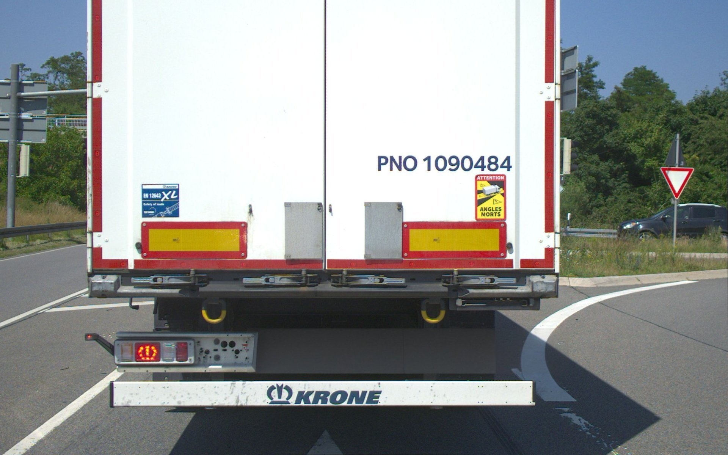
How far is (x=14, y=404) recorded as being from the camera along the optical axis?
388 inches

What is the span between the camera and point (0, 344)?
45.8ft

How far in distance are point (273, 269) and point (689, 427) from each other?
372cm

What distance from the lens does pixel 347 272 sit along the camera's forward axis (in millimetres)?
6955

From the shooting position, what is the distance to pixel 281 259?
24.1 ft

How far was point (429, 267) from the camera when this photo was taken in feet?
22.9

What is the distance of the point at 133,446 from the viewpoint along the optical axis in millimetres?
7807

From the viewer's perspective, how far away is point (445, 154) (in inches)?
292

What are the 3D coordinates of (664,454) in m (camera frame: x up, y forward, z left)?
(-1.45, 8.17, -1.91)

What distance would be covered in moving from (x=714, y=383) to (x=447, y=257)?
5321 millimetres

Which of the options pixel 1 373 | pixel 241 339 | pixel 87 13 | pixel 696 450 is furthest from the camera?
pixel 1 373

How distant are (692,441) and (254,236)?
353 cm

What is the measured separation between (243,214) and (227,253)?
50 cm

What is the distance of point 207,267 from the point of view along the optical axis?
6.95m

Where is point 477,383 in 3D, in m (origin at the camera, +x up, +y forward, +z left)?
(-1.15, 9.33, -0.83)

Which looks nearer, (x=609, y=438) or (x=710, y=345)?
(x=609, y=438)

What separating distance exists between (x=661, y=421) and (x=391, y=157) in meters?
3.52

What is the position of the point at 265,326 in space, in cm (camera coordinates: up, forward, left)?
(-76, 956, 70)

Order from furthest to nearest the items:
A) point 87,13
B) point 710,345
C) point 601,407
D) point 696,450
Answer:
point 710,345 > point 601,407 > point 696,450 > point 87,13

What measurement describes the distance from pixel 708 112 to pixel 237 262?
70467 mm

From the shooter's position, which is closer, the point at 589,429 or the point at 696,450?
the point at 696,450

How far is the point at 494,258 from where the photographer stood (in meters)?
7.00

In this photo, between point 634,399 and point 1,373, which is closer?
point 634,399
